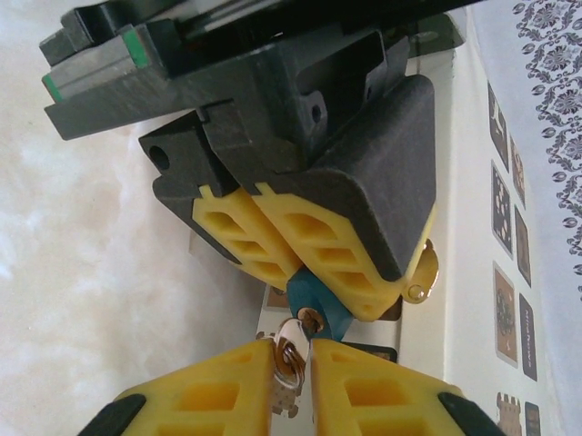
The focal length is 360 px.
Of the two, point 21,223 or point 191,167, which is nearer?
point 191,167

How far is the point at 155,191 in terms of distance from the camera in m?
0.091

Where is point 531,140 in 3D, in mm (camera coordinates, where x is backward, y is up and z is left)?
(-477, 110, -324)

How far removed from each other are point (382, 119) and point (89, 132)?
65 mm

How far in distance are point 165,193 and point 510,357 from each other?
15.8cm

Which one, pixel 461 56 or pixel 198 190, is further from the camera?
pixel 461 56

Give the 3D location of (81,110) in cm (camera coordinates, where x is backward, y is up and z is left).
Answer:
(-7.8, 2.4, 4.6)

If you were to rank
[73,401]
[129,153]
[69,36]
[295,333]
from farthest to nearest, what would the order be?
[129,153] → [73,401] → [295,333] → [69,36]

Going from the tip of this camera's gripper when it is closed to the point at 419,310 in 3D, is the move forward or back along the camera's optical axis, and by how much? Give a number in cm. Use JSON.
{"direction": "forward", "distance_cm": 1.8}

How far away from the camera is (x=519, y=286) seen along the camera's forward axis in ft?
0.607

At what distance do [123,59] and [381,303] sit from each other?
8.0cm

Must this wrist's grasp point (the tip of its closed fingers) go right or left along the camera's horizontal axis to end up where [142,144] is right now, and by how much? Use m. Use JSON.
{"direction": "left", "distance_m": 0.035}

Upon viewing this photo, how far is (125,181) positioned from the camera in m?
0.168

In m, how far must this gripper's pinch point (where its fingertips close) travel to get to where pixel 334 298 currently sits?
0.019

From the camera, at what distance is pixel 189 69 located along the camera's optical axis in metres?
0.062

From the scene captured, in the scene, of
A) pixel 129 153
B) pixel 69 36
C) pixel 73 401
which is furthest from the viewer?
pixel 129 153

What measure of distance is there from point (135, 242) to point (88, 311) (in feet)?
0.116

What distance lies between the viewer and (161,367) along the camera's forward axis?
163 mm

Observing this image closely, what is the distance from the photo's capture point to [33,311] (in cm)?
13.8

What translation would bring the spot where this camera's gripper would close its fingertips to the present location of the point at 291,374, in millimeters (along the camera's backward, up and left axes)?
(-1, -5, 1)

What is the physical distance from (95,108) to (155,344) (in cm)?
12.1

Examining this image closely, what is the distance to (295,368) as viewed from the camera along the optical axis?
3.70 inches

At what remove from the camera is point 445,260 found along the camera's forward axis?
114mm

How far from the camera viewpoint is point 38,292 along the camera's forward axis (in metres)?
0.140

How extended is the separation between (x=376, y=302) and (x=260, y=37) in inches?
2.66

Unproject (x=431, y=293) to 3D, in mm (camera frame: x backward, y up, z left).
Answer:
(-111, -23, -44)

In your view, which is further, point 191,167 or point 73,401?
point 73,401
